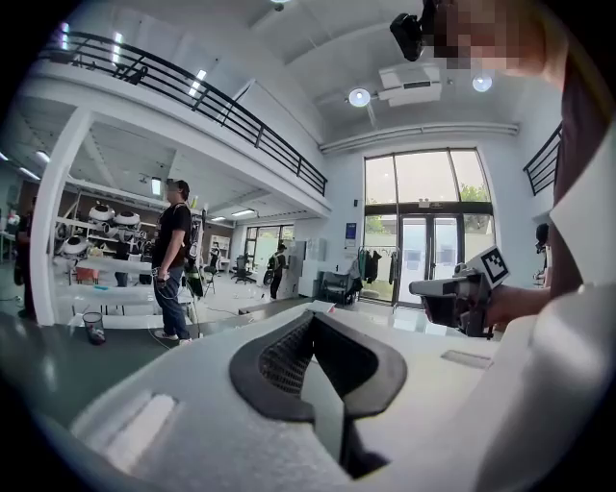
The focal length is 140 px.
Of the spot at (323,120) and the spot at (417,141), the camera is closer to the spot at (417,141).
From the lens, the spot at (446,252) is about 2.76 m away.
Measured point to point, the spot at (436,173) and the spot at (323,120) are 3.96 m apart.
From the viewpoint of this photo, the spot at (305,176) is 3.77 m away.
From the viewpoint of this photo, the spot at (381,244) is 3.69 m away.
